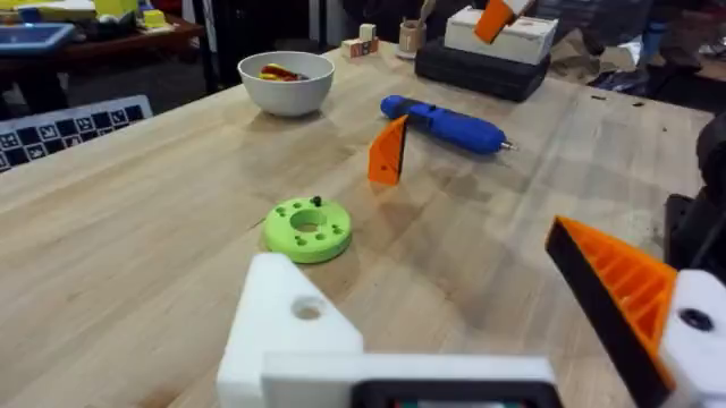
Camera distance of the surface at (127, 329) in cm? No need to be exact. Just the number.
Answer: 33
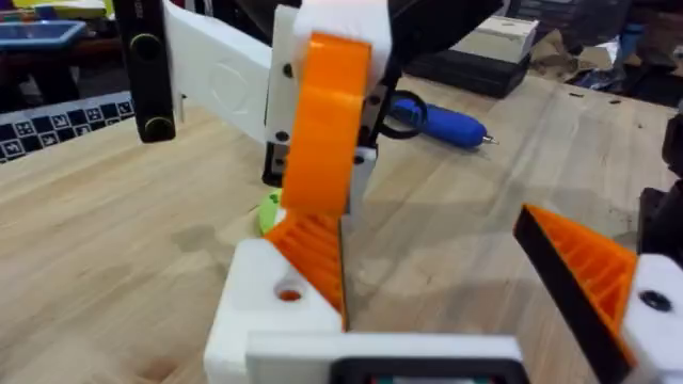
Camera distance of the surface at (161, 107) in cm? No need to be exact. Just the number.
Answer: 27
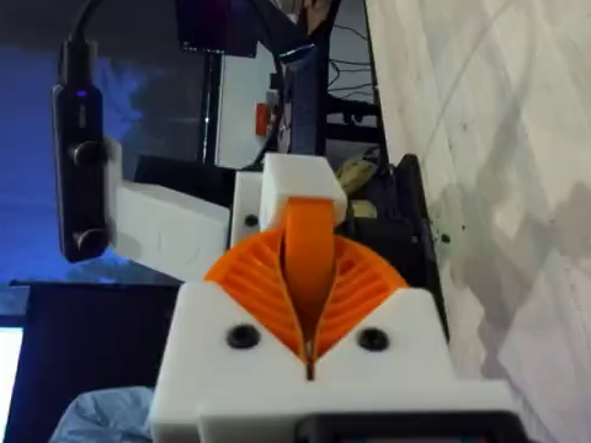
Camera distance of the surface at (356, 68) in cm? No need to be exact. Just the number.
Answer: 237
